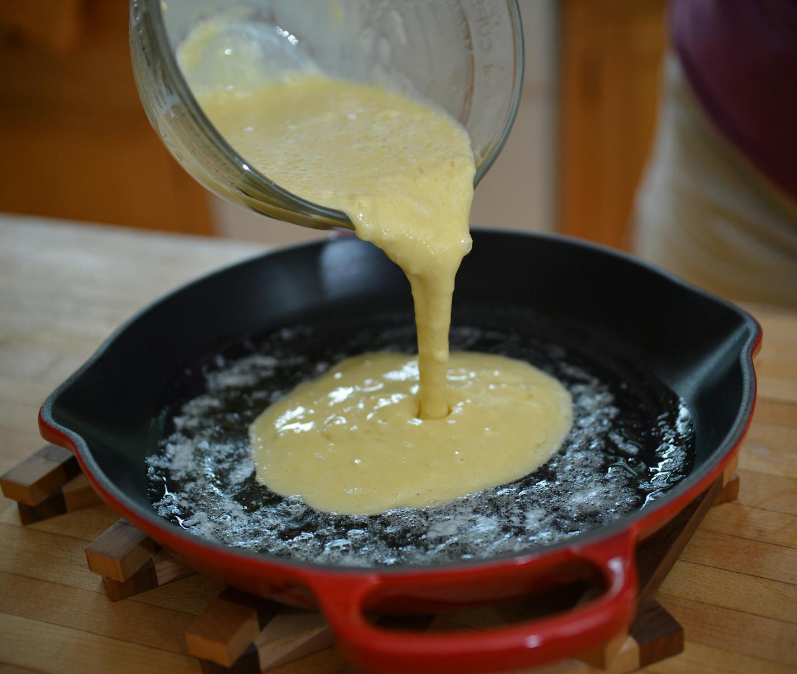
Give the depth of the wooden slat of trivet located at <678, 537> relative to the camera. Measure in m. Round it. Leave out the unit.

0.43

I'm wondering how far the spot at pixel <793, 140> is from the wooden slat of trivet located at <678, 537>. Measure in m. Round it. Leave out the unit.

0.29

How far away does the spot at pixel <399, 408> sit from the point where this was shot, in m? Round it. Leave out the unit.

0.52

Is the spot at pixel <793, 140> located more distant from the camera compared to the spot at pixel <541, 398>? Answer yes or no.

yes

